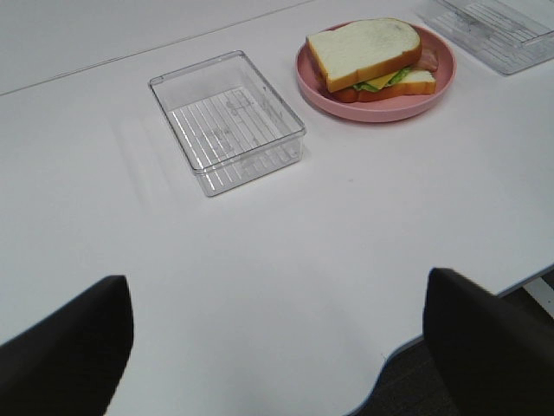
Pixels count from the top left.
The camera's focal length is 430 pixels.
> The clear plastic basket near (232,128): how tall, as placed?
1.8 inches
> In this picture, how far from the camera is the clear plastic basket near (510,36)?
24.8 inches
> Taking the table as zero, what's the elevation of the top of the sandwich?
2.5 inches
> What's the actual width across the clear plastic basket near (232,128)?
5.4 inches
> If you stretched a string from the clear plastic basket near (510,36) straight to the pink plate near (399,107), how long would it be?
9.4 inches
